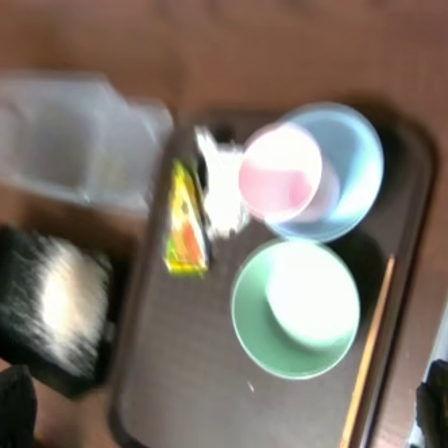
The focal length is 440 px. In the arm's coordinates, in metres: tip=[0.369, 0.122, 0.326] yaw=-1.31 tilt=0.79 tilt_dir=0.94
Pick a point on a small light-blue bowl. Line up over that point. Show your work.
Small light-blue bowl: pixel (342, 132)
Spot straight below the gripper: (428, 335)
Offset right in the image ≈ -0.054 m
Offset up in the image ≈ 0.177 m
Image right, in the arm's axes = (cos(yaw), sin(yaw)) = (cos(-1.31), sin(-1.31)) = (0.258, -0.966)
Image up, in the arm's axes = (-sin(yaw), cos(yaw)) = (0.966, 0.258)
Move = offset right × image right + offset up × image up = -0.054 × (0.258, -0.966) + 0.177 × (0.966, 0.258) = (0.157, 0.098) m
New position = tip + move = (0.369, 0.122) + (0.157, 0.098) = (0.526, 0.220) m
Distance to move = √(0.157² + 0.098²) = 0.185 m
Lined up already (within 0.02 m)? 0.185 ≥ 0.02, so no
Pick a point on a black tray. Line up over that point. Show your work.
Black tray: pixel (221, 424)
Spot straight below the gripper: (428, 335)
Offset right in the image ≈ -0.206 m
Offset up in the image ≈ -0.100 m
Image right, in the arm's axes = (cos(yaw), sin(yaw)) = (cos(-1.31), sin(-1.31)) = (0.258, -0.966)
Image up, in the arm's axes = (-sin(yaw), cos(yaw)) = (0.966, 0.258)
Move = offset right × image right + offset up × image up = -0.206 × (0.258, -0.966) + (-0.100) × (0.966, 0.258) = (-0.150, 0.173) m
New position = tip + move = (0.369, 0.122) + (-0.150, 0.173) = (0.219, 0.295) m
Distance to move = √((-0.150)² + 0.173²) = 0.229 m
Lined up already (within 0.02 m)? 0.229 ≥ 0.02, so no
